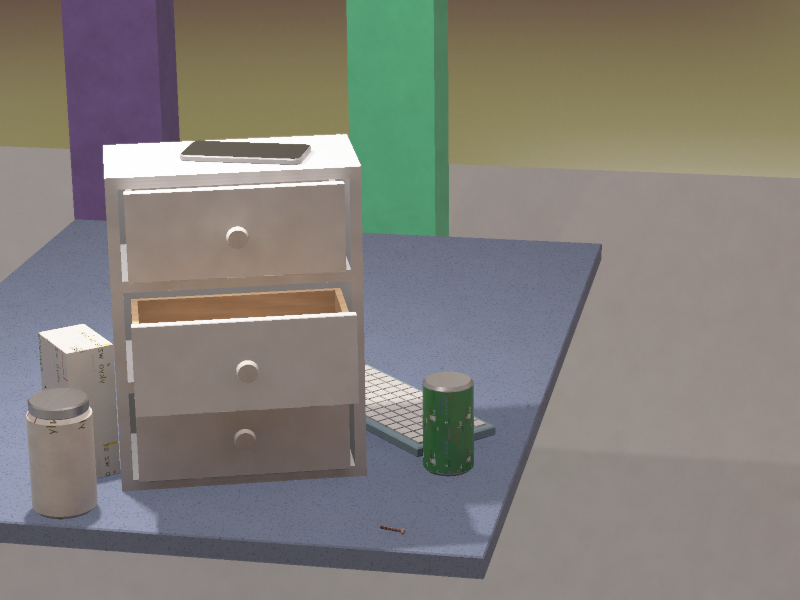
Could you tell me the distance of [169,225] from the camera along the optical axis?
105.25 inches

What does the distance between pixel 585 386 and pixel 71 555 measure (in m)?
1.460

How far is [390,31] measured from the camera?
4763mm

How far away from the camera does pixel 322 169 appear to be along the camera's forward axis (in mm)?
2689

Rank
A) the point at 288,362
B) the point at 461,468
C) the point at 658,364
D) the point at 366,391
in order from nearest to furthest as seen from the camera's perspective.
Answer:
the point at 288,362
the point at 461,468
the point at 366,391
the point at 658,364

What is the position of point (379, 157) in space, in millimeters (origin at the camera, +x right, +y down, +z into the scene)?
(-45, -315, 4860)

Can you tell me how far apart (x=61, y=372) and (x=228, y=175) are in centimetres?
34.5

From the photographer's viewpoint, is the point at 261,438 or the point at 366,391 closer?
the point at 261,438

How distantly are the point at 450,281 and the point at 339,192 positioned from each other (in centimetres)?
91.1

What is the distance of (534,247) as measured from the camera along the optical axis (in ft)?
12.309

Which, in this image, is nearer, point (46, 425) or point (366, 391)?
point (46, 425)

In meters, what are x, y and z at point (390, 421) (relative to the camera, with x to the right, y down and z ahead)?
(-0.013, 0.164, 2.957)

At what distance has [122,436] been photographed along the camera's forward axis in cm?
276.4

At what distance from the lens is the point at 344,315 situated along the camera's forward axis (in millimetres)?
2622

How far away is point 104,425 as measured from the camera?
281.1 centimetres

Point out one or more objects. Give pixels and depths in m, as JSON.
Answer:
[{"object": "can", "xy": [448, 423], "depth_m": 2.793}, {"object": "jar", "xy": [61, 453], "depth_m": 2.675}]

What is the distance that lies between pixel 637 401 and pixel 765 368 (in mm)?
403

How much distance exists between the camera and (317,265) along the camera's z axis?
8.908 ft
